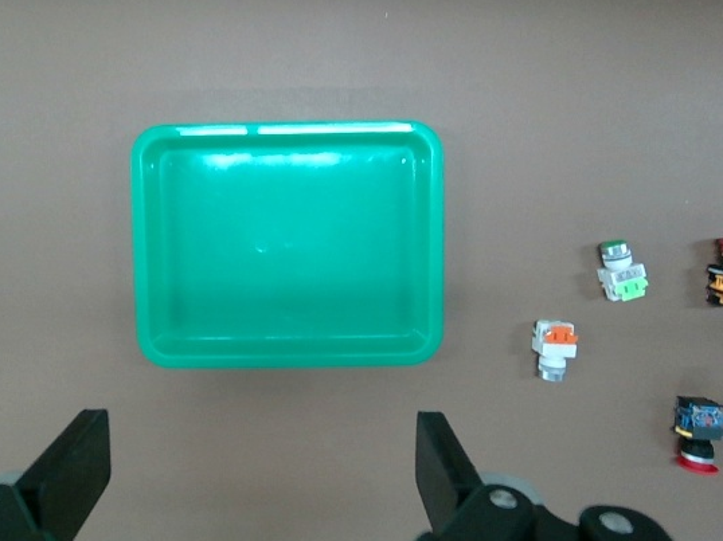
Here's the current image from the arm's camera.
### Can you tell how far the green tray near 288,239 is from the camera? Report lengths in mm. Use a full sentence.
The green tray near 288,239 is at a depth of 585 millimeters.

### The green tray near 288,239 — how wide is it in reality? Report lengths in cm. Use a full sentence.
The width across the green tray near 288,239 works out to 32.9 centimeters.

